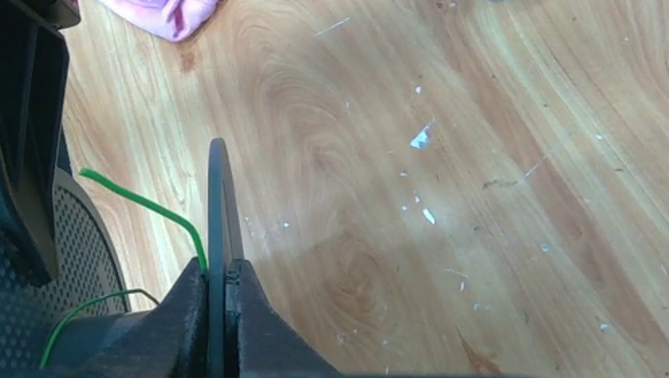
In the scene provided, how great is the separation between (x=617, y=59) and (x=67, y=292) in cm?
26.3

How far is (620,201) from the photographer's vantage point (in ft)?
0.896

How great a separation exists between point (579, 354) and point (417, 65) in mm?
164

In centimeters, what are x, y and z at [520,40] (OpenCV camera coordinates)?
(9.3, -7.5, 31.0)

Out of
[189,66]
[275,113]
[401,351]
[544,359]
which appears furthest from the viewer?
[189,66]

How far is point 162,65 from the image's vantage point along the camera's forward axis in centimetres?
39.6

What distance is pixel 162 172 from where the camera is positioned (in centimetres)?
37.0

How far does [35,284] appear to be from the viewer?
0.546ft

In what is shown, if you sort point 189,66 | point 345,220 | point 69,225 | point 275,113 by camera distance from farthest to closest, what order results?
1. point 189,66
2. point 275,113
3. point 345,220
4. point 69,225

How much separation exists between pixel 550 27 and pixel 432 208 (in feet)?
0.352

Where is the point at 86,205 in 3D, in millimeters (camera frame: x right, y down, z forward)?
(-96, 6, 212)

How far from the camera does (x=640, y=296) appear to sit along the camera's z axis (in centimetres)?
26.0

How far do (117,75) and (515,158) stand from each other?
28.2cm

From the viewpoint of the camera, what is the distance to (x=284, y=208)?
330mm

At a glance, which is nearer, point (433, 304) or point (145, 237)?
point (433, 304)

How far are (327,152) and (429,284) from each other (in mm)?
93

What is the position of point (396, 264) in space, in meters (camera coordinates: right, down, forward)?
(0.030, 0.038, 0.299)

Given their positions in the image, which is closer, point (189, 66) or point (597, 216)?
point (597, 216)

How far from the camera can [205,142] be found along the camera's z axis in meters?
0.363

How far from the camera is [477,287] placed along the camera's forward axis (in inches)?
11.12

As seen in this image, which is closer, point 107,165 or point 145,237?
point 145,237

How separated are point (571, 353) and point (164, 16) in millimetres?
312

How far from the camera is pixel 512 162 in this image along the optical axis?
29.4cm
